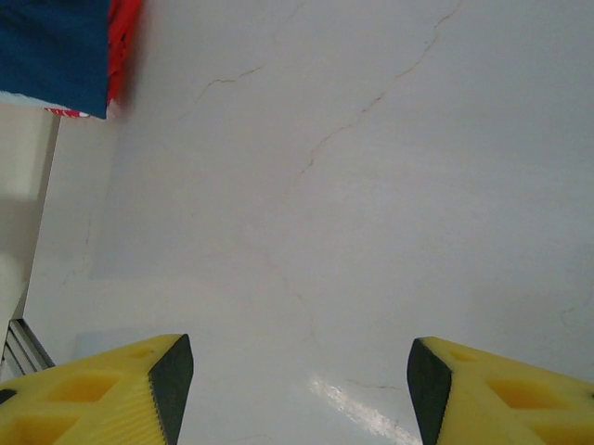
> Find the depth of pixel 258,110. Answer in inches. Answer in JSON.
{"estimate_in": 12}
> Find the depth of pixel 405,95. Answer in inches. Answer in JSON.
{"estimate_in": 9}
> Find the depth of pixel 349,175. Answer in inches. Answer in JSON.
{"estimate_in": 10}
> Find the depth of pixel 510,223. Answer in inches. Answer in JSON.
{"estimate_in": 7}
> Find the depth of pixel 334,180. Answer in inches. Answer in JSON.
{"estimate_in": 10}
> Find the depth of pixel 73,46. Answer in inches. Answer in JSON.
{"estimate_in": 15}
